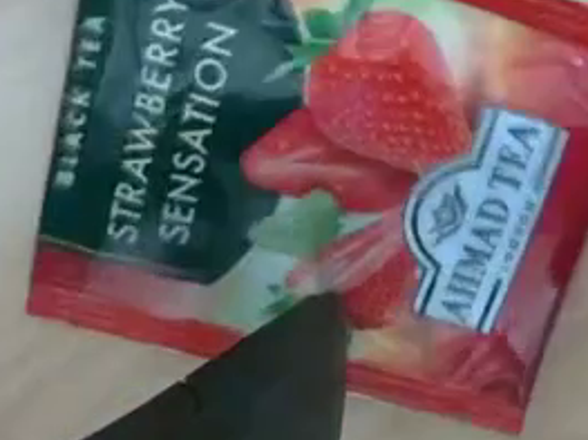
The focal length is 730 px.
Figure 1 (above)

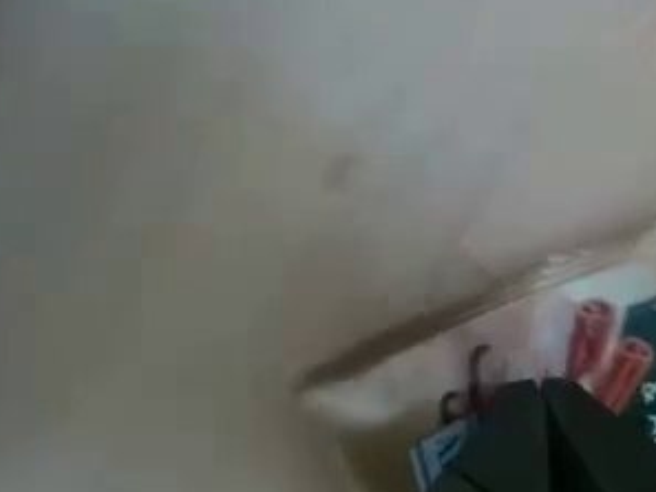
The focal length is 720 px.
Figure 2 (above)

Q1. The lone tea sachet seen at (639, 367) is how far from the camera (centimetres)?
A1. About 9.8 cm

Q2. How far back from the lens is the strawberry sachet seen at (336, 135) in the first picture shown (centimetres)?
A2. About 9.6 cm

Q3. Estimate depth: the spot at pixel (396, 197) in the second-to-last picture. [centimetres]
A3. About 9.8 cm

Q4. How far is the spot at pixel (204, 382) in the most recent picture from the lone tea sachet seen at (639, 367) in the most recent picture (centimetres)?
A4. About 6.1 cm

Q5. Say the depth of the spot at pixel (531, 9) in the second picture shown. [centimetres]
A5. About 8.5 cm

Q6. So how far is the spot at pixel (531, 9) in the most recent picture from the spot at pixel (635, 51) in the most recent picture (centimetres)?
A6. About 1.6 cm

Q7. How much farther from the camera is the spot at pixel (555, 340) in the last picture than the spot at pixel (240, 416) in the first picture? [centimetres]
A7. 2.4 cm

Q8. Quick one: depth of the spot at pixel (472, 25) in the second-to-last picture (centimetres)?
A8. About 9.0 cm

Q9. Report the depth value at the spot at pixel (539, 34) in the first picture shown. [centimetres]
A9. About 9.0 cm

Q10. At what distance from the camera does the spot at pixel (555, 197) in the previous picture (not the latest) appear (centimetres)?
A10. About 9.6 cm

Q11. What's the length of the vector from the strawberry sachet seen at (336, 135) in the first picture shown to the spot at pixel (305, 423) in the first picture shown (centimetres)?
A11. About 3.6 cm

